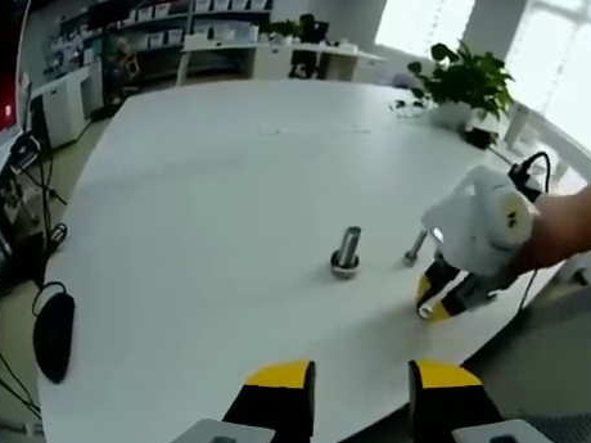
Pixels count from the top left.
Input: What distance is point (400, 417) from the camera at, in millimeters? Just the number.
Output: 200
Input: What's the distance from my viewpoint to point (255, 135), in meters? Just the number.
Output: 0.613
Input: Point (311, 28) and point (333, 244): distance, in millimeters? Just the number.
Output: 3973
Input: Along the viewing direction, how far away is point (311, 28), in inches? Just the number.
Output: 126.1
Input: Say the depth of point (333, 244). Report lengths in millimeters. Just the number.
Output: 372
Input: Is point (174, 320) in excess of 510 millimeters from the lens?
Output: no
